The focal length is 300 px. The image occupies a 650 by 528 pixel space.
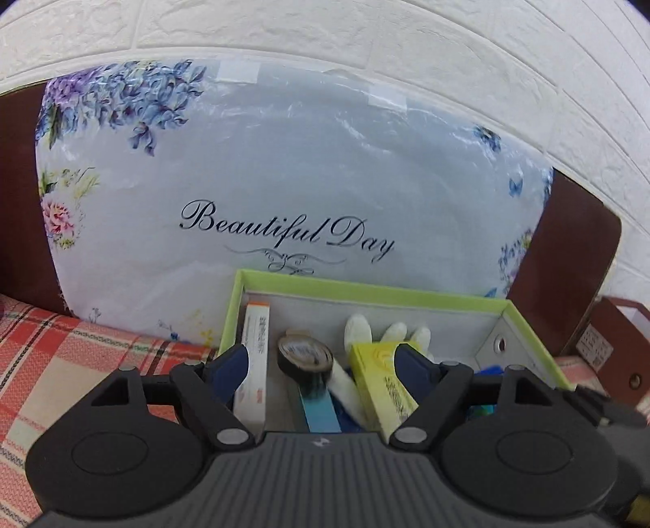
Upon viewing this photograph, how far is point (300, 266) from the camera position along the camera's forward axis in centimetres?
24.7

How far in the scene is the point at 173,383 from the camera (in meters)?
0.08

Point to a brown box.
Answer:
[616, 349]

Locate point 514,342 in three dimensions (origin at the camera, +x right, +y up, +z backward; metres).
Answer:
(0.199, -0.070, -0.260)

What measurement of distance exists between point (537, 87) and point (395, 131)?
175 millimetres

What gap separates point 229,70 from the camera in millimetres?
166

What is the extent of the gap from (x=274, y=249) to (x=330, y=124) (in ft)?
0.35

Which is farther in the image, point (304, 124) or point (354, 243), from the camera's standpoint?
point (354, 243)

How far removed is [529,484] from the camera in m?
0.04

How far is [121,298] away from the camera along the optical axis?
24.9 centimetres

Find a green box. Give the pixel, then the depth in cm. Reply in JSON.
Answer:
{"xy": [366, 288], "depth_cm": 25.5}

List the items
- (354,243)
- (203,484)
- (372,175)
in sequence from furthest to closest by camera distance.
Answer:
1. (354,243)
2. (372,175)
3. (203,484)

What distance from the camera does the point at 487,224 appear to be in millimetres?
240

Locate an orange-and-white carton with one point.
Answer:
(254,366)

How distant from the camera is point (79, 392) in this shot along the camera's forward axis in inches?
7.23

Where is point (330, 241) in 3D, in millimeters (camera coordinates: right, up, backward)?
(7, 26, -237)

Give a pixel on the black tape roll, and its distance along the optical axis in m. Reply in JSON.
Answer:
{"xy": [304, 359], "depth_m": 0.212}

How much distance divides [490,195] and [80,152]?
1.141 feet

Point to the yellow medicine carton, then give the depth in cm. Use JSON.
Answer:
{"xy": [381, 384], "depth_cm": 22.1}

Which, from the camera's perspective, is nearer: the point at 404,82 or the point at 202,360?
the point at 404,82

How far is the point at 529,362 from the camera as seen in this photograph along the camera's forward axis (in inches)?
9.14

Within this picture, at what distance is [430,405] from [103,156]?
10.22 inches
